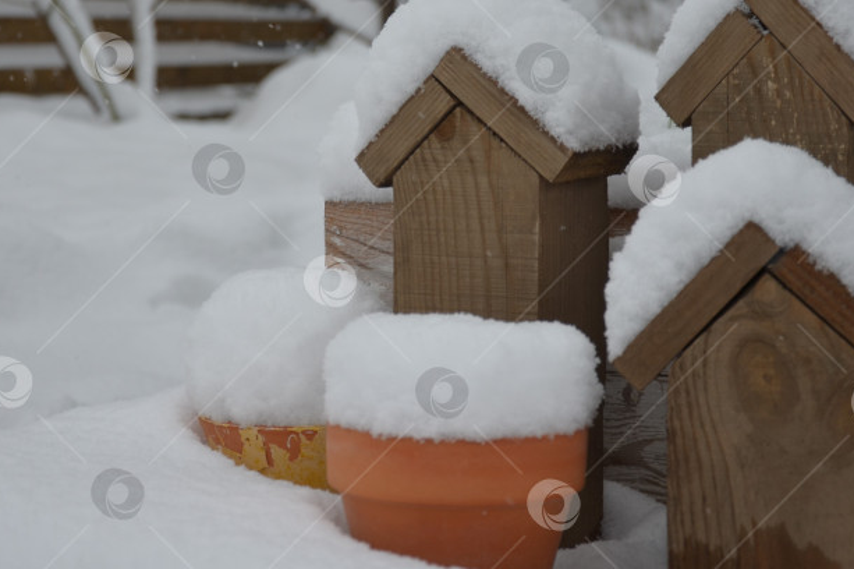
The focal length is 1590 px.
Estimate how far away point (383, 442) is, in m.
0.856
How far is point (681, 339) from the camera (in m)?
0.843
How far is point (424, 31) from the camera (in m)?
0.905
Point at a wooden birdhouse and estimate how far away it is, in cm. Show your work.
Location: (493, 215)
Edge pixels: (427, 81), (598, 520)
Size in pixels = sqrt((598 - 427)^2 + (520 - 81)^2) = 471 px
True size ≈ 27.1 cm
Depth = focal length * true size / size in pixels = 1590 * 27.1 / 471 = 91.5 cm
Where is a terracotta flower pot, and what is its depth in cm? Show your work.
Location: (273, 449)
Edge pixels: (202, 431), (325, 463)
Size in pixels = sqrt((325 - 202)^2 + (463 - 431)^2) = 127 px
True size ≈ 8.0 cm
Depth = focal length * true size / size in pixels = 1590 * 8.0 / 127 = 100.2 cm
